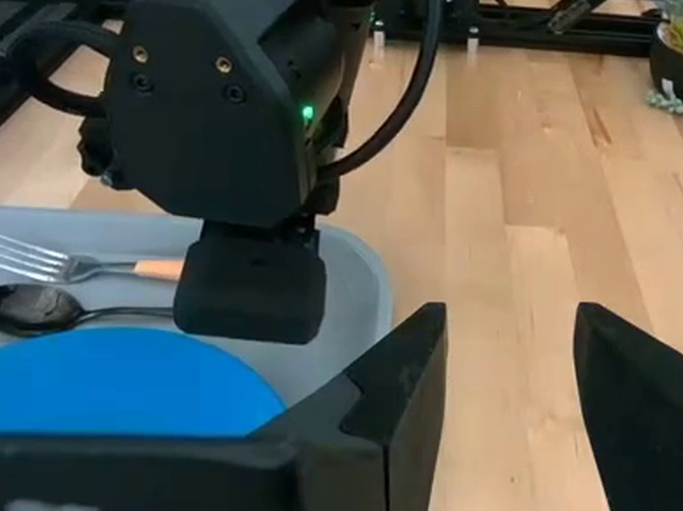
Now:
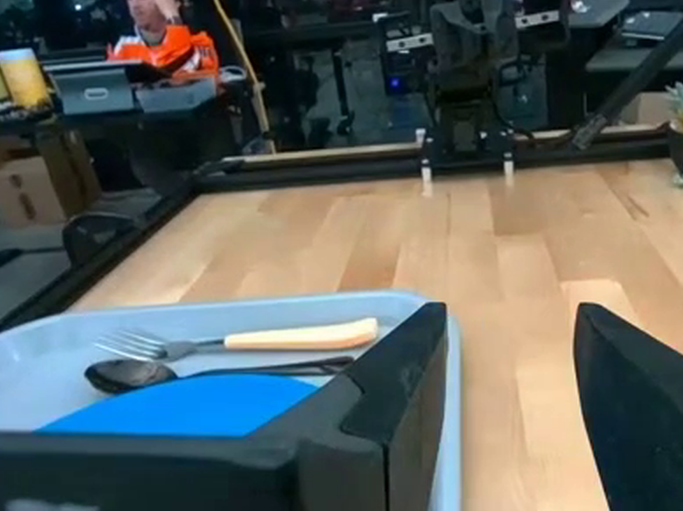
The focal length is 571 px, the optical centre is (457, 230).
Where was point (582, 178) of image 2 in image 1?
[549, 72]
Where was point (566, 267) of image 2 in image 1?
[514, 204]
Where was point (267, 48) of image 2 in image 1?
out of view
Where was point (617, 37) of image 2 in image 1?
out of view
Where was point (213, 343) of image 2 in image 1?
[123, 265]
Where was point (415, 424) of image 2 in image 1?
on the gripper
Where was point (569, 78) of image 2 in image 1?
out of view
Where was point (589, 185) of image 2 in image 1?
[555, 85]
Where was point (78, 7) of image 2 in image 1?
out of view
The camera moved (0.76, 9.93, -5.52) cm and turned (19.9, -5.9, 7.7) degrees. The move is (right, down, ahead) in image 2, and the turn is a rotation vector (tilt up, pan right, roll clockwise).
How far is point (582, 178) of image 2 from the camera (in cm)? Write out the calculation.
Match in image 1: (549, 72)
Lens distortion: small
With the camera's turn undone = (549, 72) rotated by (-19.9, 5.9, -7.7) degrees = (598, 258)
Shift in y = 258 − 178 = 80 px
Pixels from centre = 258 − 230 = 28 px
Depth = (focal length × move down − pixels from centre × move ahead) ÷ shift = (571 × 9.93 − 28 × (-5.52)) ÷ 80 = (5670.03 − (-154.56)) ÷ 80 = 5824.59 ÷ 80 = 72.8 cm
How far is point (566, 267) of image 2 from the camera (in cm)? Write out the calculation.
Match in image 1: (514, 204)
Lens distortion: small
With the camera's turn undone = (514, 204) rotated by (-19.9, 5.9, -7.7) degrees = (588, 396)
Shift in y = 396 − 267 = 129 px
Pixels from centre = 396 − 230 = 166 px
Depth = (focal length × move down − pixels from centre × move ahead) ÷ shift = (571 × 9.93 − 166 × (-5.52)) ÷ 129 = (5670.03 − (-916.32)) ÷ 129 = 6586.35 ÷ 129 = 51.1 cm
